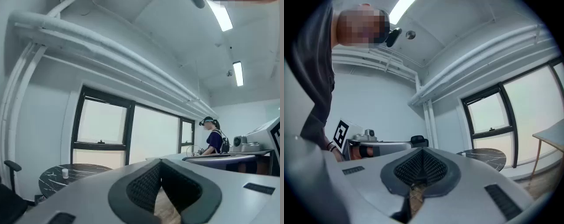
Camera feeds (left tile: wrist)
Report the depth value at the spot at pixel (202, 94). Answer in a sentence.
Along the camera's viewing axis, the spot at pixel (202, 94) is 2.830 metres out.
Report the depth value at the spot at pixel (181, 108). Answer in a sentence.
Along the camera's viewing axis, the spot at pixel (181, 108) is 2.225 metres out.
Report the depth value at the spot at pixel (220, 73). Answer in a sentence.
Along the camera's viewing axis, the spot at pixel (220, 73) is 2.182 metres out.
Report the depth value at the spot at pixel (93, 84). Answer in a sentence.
Along the camera's viewing axis, the spot at pixel (93, 84) is 1.305 metres out.
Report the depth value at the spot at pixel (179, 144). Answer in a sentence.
Along the camera's viewing axis, the spot at pixel (179, 144) is 2.448 metres out.
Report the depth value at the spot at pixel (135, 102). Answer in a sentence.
Along the camera's viewing axis, the spot at pixel (135, 102) is 1.841 metres out.
